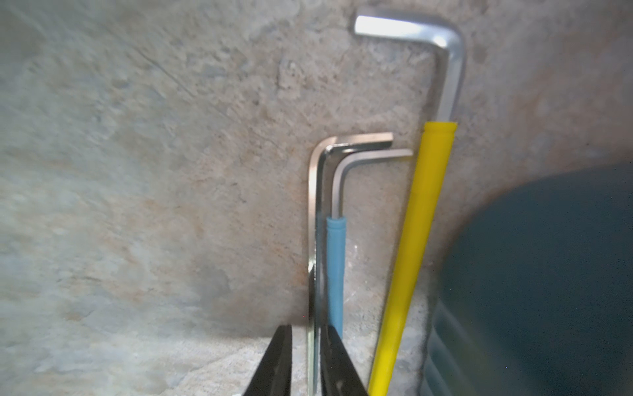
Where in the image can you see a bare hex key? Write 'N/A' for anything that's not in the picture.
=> <312, 240>
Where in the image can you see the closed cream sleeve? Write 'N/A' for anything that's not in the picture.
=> N/A
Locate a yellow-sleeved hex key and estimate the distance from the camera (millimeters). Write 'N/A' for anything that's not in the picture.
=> <417, 240>, 81 mm
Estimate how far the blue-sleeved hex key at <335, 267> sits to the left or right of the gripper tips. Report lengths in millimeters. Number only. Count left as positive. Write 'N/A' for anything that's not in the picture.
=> -9
